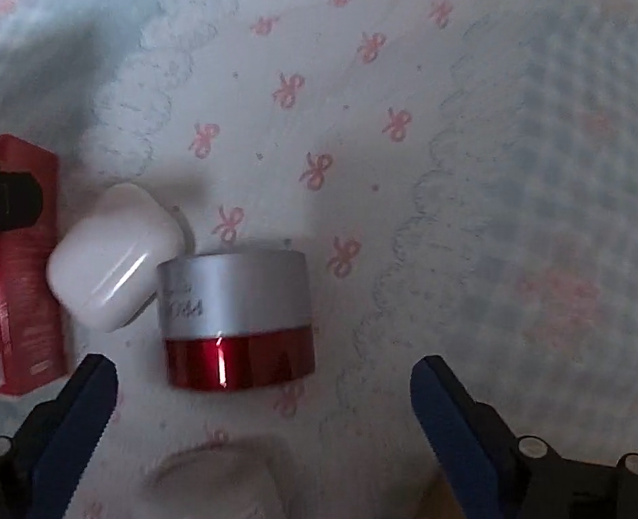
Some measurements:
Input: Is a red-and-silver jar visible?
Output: Yes.
